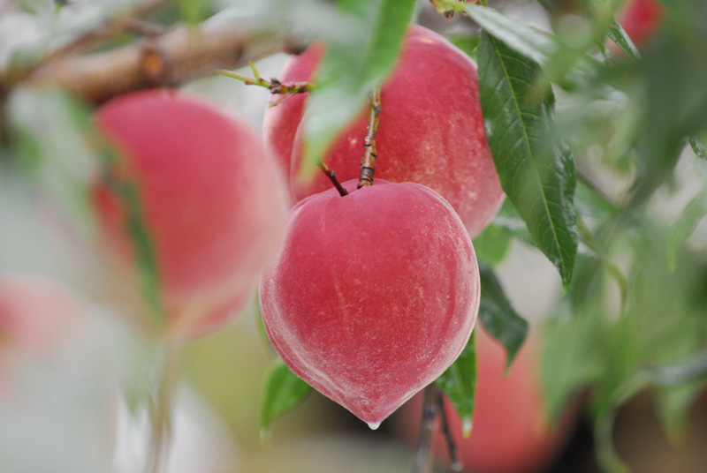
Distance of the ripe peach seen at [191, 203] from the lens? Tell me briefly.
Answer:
The ripe peach seen at [191, 203] has a depth from the camera of 289 mm.
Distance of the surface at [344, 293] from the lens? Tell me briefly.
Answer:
The surface at [344, 293] has a depth from the camera of 346 mm.
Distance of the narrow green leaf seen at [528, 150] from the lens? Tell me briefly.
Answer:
The narrow green leaf seen at [528, 150] has a depth from the camera of 377 mm.
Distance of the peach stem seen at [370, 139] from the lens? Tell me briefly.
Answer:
The peach stem seen at [370, 139] has a depth from the camera of 371 mm.
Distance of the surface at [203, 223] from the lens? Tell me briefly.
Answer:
The surface at [203, 223] has a depth from the camera of 292 mm.
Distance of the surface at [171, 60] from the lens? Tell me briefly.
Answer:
The surface at [171, 60] has a depth from the camera of 307 mm.
